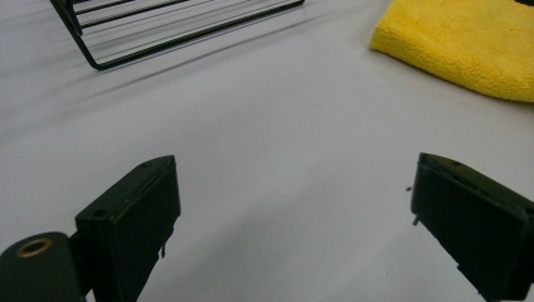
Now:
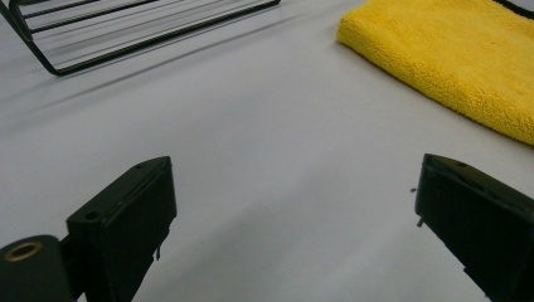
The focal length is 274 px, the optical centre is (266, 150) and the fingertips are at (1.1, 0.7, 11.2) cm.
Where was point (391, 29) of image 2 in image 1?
[421, 30]
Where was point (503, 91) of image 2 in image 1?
[532, 72]
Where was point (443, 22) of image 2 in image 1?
[463, 15]
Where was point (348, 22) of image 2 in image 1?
[384, 30]
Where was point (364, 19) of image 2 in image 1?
[397, 25]
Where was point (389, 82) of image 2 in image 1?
[432, 82]
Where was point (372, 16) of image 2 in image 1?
[401, 20]
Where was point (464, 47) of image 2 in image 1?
[490, 37]
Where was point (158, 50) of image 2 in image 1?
[190, 47]
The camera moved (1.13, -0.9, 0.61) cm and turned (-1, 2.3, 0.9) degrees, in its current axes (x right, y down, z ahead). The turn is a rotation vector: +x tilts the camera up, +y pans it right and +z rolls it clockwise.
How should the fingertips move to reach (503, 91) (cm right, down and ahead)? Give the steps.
Same point in image 1: (532, 72)
Lens distortion: too large to triangulate
Depth by eye ~ 18.5 cm
Right of the camera ~ 16.2 cm
Down from the camera ~ -4.1 cm
From the fingertips = (right, down, depth) - fingertips = (16.2, -4.1, 18.5) - (1.1, 0.7, 11.2) = (15.1, -4.8, 7.3) cm
If I closed now, would that point be between the fingertips? no
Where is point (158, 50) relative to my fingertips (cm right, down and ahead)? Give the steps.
Same point in image 1: (190, 47)
Lens distortion: small
With the camera's turn undone = (190, 47) rotated by (1, -2.3, -0.9) degrees = (176, 42)
Disparity in x = 176 - 158 = 18 px
Pixels from centre = 176 - 266 = -90 px
Depth = (focal length * move right - pixels from centre * move ahead) / disparity = (274 * 1.13 - (-90) * 0.61) / 18 = (309.62 - (-54.9)) / 18 = 364.52 / 18 = 20.3 cm
Right of the camera = (x - centre x) * depth / focal length = (158 - 266) * 20.3 / 274 = -8.0 cm
Down from the camera = (y - centre y) * depth / focal length = (50 - 150) * 20.3 / 274 = -7.4 cm
From the fingertips = (right, down, depth) - fingertips = (-8.0, -7.4, 20.3) - (1.1, 0.7, 11.2) = (-9.1, -8.1, 9.1) cm
If I closed now, would that point be between the fingertips? no
